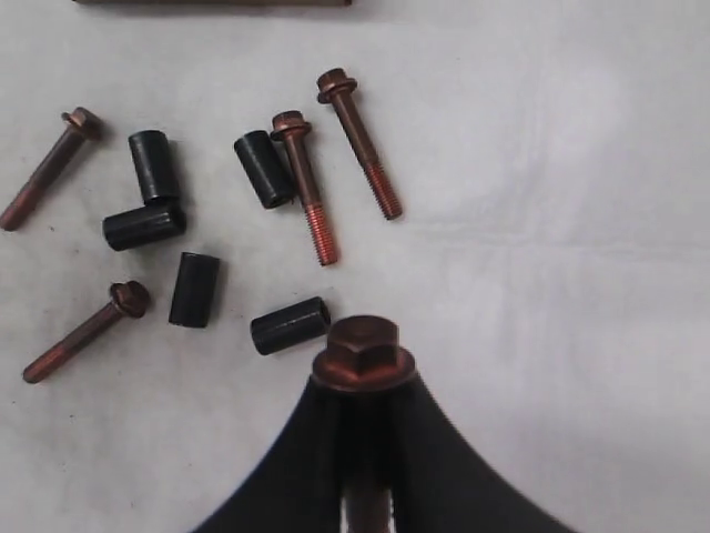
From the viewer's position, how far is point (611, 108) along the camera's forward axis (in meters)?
0.247

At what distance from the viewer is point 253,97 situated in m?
0.272

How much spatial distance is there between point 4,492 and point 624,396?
0.989 ft

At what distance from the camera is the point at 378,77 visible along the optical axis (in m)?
0.264

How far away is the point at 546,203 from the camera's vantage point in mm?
249

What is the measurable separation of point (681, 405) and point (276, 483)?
0.731ft

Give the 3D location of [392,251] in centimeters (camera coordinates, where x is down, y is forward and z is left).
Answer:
(0.2, 25.7, -1.5)

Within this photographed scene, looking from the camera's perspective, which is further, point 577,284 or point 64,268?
point 64,268

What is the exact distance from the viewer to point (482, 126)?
255 mm

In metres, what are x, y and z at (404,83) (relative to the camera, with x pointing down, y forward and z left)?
(-0.078, 0.262, -0.021)

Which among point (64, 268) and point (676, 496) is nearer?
point (676, 496)

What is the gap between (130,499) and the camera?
267 millimetres

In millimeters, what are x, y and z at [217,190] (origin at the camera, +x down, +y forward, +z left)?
(-28, 272, 70)

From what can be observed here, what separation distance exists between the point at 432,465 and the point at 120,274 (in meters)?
0.242

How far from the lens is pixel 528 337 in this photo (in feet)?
0.805

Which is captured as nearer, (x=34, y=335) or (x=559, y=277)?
(x=559, y=277)

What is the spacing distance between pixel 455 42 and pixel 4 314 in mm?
264

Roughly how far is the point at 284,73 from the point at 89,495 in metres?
0.228

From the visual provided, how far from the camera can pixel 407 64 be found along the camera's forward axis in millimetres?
262

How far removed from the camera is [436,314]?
252 mm

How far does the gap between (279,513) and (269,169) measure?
201mm
